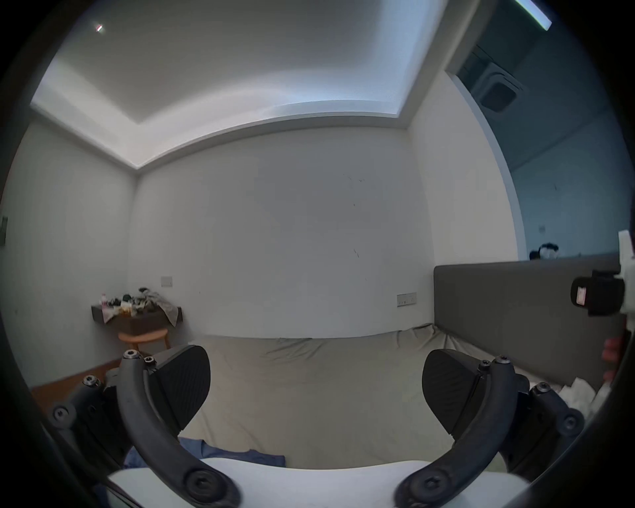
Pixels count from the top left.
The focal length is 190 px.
the surface at [300, 416] distance to camera	2 ft
the surface at [277, 332] range from camera	5 ft
the surface at [275, 271] z-depth	5 ft
the surface at [168, 164] → the surface at [300, 416] length	9 ft
